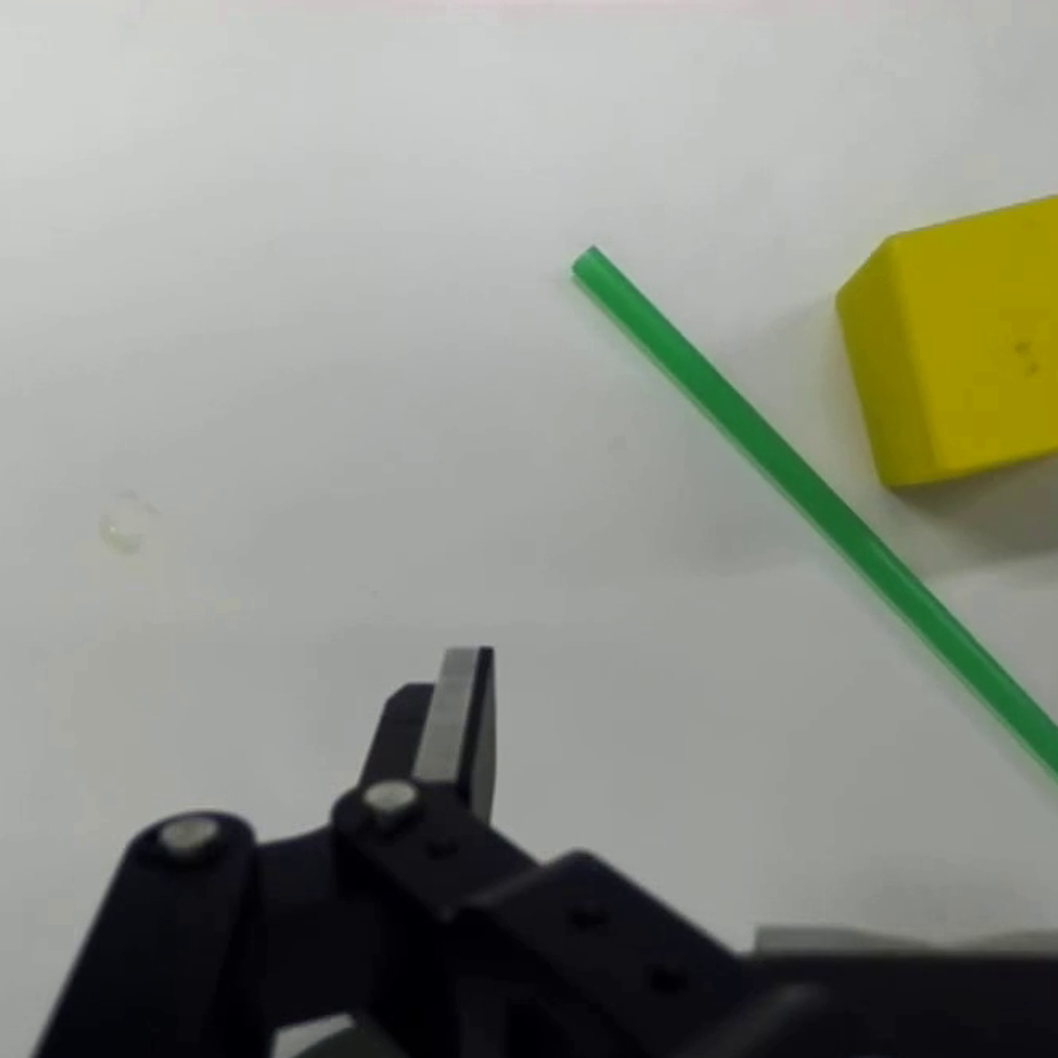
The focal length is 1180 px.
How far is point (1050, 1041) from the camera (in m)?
0.091
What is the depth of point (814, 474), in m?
0.284
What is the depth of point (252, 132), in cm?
28.7
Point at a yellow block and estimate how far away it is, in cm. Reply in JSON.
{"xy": [997, 307], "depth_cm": 23.3}
